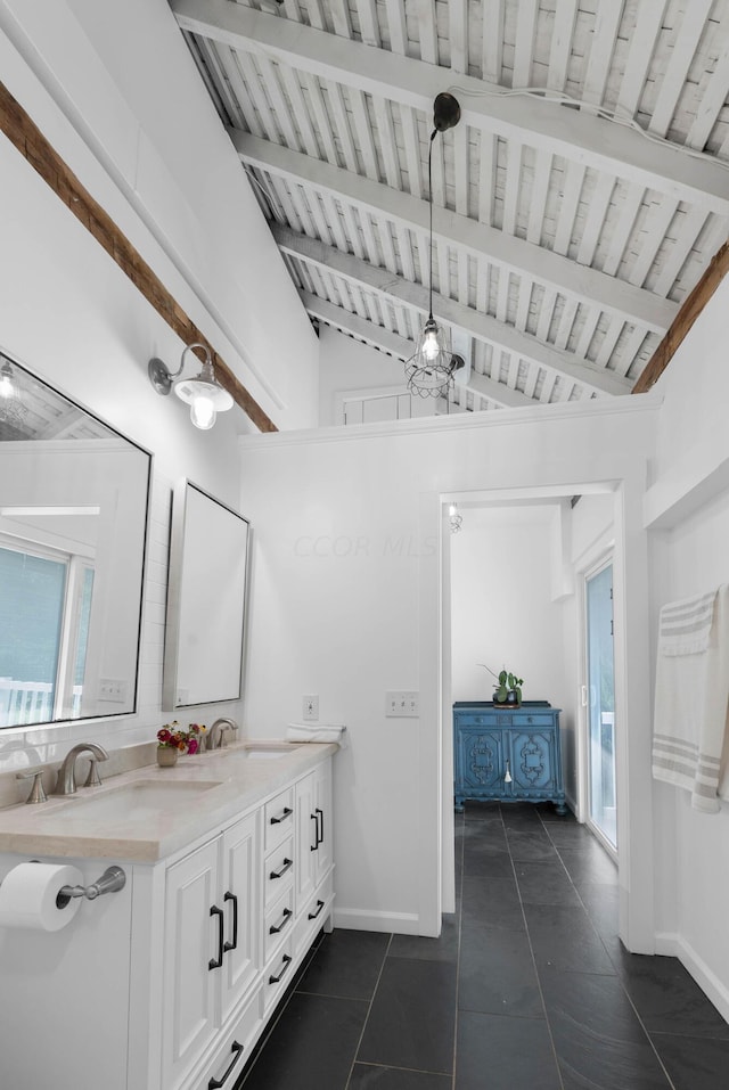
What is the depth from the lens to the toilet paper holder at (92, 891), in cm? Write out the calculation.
Edges: (56, 903), (125, 875)
Actual size parallel to the image plane ≈ 16.3 cm
Size in the image = √((125 − 56)² + (903 − 875)²) = 74 px
Focal length ≈ 660 px
Depth = focal length × actual size / size in the image = 660 × 16.3 / 74 = 145.4 cm
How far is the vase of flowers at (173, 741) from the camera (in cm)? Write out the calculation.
Edges: (172, 721), (171, 767)
Actual size parallel to the image plane ≈ 17.2 cm
Size in the image = √((172 − 171)² + (767 − 721)²) = 46 px
Depth = focal length × actual size / size in the image = 660 × 17.2 / 46 = 246.8 cm
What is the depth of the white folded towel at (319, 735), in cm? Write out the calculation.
Edges: (286, 732), (346, 736)
Actual size parallel to the image plane ≈ 28.5 cm
Size in the image = √((346 − 286)² + (736 − 732)²) = 60 px
Depth = focal length × actual size / size in the image = 660 × 28.5 / 60 = 313.5 cm
